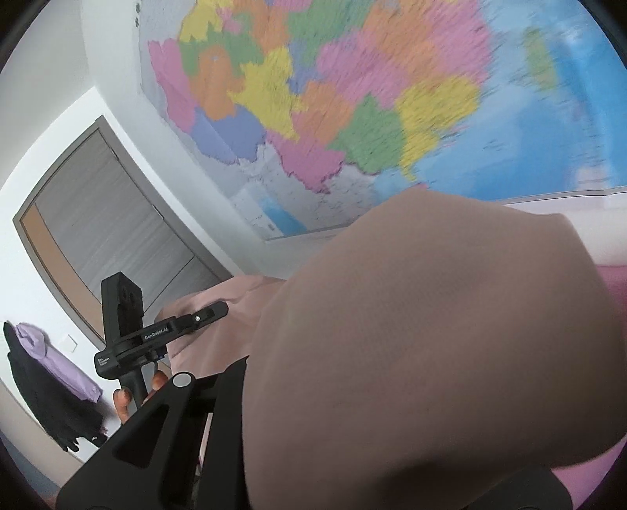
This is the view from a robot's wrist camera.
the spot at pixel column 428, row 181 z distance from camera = 18.7 cm
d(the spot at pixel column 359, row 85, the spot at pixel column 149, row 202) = 137.0 cm
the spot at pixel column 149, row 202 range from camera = 111.3 cm
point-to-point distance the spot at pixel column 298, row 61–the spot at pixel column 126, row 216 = 137.8 cm
